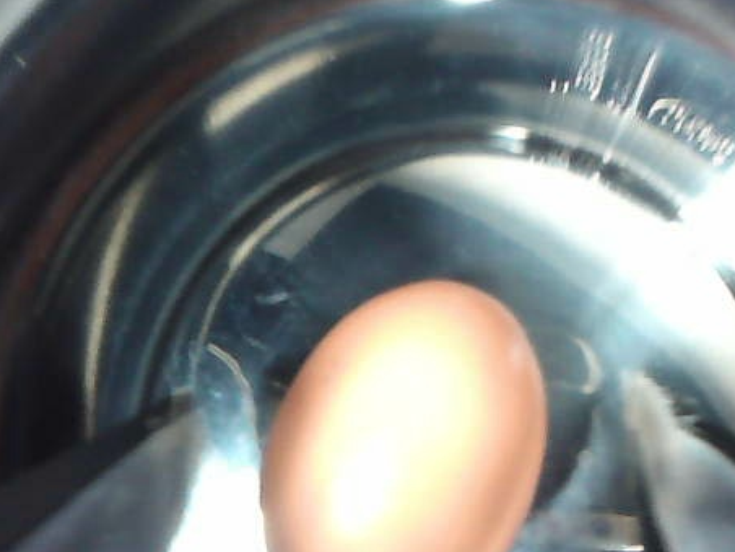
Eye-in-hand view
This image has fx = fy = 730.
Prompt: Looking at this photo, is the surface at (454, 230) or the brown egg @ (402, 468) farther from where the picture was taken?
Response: The surface at (454, 230), by depth.

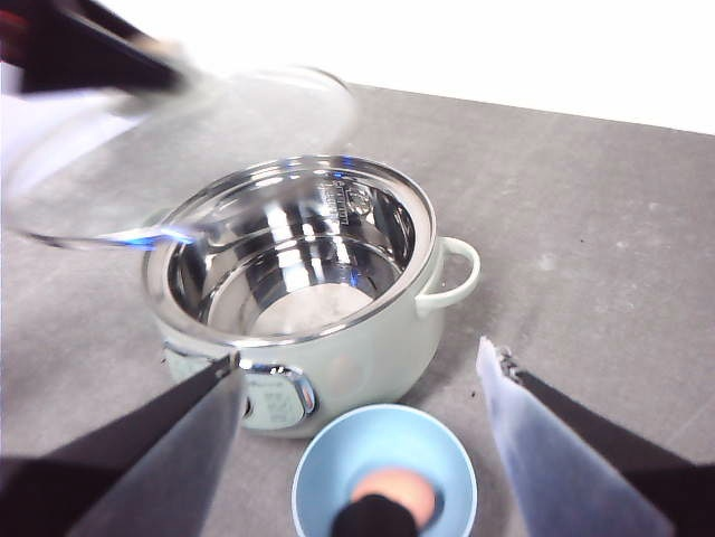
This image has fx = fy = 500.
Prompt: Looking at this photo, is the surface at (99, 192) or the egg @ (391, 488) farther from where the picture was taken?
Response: The surface at (99, 192), by depth.

